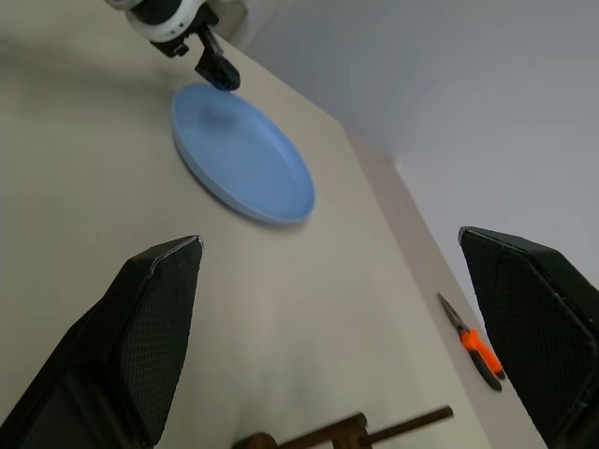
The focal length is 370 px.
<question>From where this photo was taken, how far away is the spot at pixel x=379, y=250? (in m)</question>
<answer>Around 0.538 metres.</answer>
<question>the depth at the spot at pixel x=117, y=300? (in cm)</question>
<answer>Around 6.5 centimetres.</answer>
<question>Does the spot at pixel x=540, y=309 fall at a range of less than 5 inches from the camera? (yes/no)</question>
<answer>Yes.</answer>
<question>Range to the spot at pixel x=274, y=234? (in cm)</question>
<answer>Around 37.3 centimetres.</answer>
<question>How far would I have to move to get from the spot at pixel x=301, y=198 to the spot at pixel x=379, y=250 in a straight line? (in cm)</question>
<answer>Around 16.3 centimetres.</answer>
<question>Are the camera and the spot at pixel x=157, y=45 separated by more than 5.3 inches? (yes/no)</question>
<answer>Yes.</answer>
